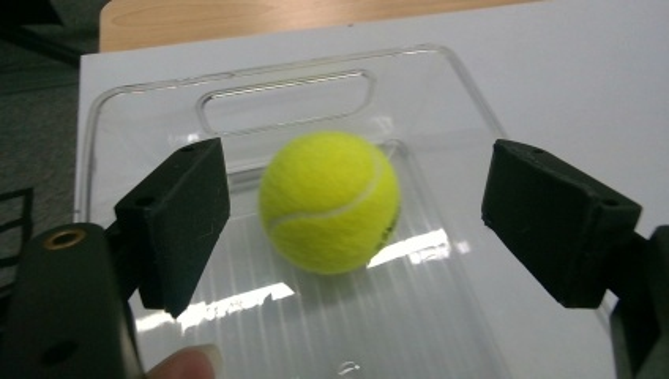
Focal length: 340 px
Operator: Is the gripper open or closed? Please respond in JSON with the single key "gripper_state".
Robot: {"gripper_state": "open"}
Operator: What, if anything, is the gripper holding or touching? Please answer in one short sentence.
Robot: The gripper is not holding anything.
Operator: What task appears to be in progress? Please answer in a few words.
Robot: Picking up or placing a tennis ball.
Operator: Say which is nearer to the lens: the slot handle seen at <286, 100> or the yellow tennis ball seen at <330, 202>.
Robot: Closer: the yellow tennis ball
Operator: How wide is the yellow tennis ball seen at <330, 202>, so I know how far to open the claw, in cm?
Robot: Around 6.0 cm across.
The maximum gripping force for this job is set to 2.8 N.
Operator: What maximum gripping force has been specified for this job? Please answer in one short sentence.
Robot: The maximum gripping force is 2.8 N.
